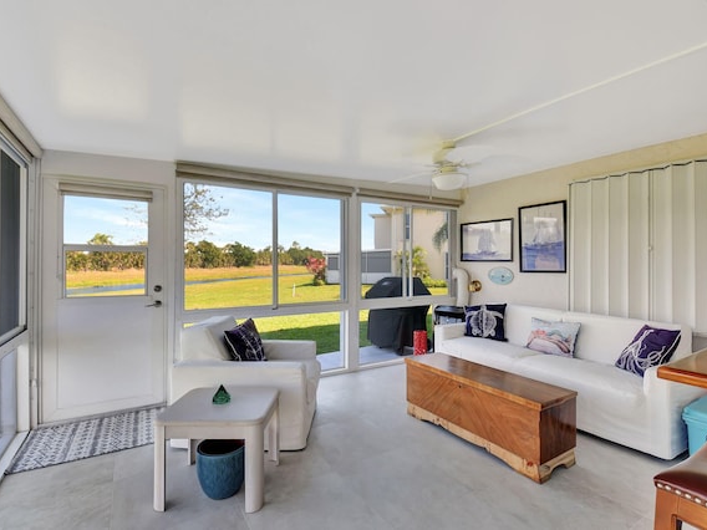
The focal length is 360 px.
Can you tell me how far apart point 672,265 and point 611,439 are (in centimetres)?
156

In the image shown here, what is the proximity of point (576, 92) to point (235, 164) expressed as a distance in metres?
2.97

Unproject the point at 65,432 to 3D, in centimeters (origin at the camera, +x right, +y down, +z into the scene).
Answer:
(-232, 135, 290)

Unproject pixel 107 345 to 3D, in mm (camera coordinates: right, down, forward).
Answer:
(-2221, 725, 3248)

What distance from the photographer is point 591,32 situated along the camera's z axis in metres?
1.61

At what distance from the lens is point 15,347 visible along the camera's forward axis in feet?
8.74

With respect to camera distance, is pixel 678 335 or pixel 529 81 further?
pixel 678 335

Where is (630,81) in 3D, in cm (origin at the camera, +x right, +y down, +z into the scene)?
(157, -104, 204)

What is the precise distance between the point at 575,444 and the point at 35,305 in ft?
13.9

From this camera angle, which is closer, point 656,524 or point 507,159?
point 656,524

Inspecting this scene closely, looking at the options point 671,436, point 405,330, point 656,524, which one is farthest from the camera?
point 405,330

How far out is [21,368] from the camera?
2.94m

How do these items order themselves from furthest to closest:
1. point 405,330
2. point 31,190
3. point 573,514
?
point 405,330
point 31,190
point 573,514

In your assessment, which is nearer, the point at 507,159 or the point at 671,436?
the point at 671,436

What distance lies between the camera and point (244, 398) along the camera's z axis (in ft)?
7.37

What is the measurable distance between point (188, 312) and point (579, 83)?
3.60 metres

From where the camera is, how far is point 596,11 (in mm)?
1471

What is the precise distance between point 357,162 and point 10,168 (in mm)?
2804

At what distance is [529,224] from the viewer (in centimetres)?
419

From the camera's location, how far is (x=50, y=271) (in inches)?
121

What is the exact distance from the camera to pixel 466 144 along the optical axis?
3062mm

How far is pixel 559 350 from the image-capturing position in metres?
3.35

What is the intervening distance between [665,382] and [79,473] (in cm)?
385
